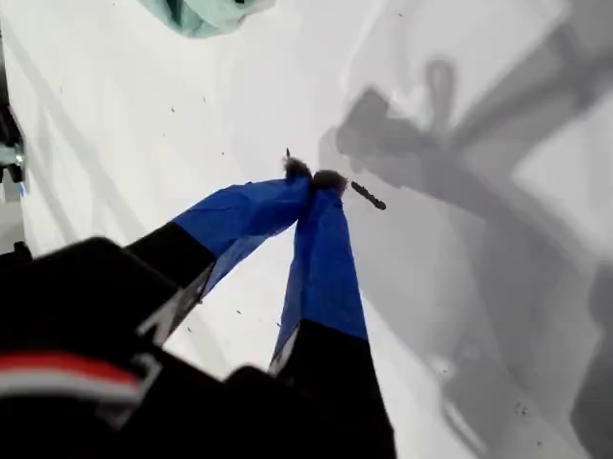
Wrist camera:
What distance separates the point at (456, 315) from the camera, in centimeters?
Around 15.5 centimeters.
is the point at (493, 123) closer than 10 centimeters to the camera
No.
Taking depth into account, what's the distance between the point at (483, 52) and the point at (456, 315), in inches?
Around 3.2 inches.
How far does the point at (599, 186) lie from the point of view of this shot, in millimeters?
Around 114 millimeters.
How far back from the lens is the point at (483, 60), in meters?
Around 0.127 meters.
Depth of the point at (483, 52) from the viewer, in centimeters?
Around 12.6 centimeters.
